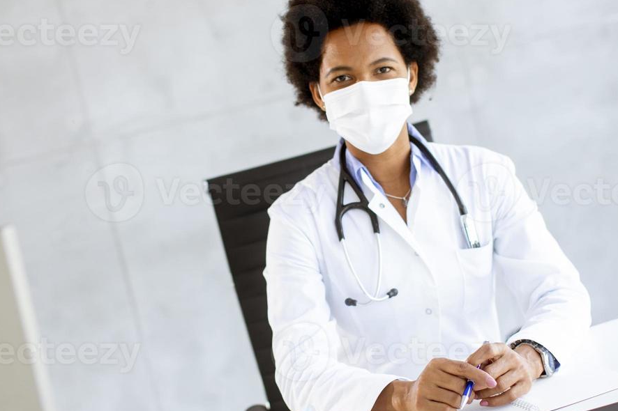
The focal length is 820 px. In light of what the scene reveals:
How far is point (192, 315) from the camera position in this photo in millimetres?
3230

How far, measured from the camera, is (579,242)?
3.37 meters

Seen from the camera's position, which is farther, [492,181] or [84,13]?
[84,13]

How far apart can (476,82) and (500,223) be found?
1473 mm

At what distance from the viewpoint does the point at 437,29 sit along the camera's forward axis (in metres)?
3.27

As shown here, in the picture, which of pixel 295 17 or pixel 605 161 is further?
pixel 605 161

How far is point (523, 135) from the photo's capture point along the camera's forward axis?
332 cm

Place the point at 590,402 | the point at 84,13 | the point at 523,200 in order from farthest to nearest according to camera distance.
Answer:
the point at 84,13 > the point at 523,200 > the point at 590,402

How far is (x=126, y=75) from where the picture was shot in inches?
125

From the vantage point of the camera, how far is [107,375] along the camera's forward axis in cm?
323

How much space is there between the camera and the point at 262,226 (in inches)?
82.9

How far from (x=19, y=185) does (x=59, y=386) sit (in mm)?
791

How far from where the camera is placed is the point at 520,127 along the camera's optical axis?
3.32m

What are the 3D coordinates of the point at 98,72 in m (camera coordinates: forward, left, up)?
(3.16, 0.80, 0.51)

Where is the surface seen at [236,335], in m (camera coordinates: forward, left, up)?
(3.26, 0.28, -0.52)

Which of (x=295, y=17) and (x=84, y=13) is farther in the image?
(x=84, y=13)

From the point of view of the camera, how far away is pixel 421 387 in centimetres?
140

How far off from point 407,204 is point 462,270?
0.20 m

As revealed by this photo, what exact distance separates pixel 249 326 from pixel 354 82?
684 millimetres

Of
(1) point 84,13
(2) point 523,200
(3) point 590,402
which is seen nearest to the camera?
(3) point 590,402

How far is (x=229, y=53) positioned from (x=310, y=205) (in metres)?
1.44

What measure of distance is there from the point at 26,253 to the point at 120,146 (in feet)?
1.79

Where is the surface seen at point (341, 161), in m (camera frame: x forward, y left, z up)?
(1.98, -0.08, 0.11)
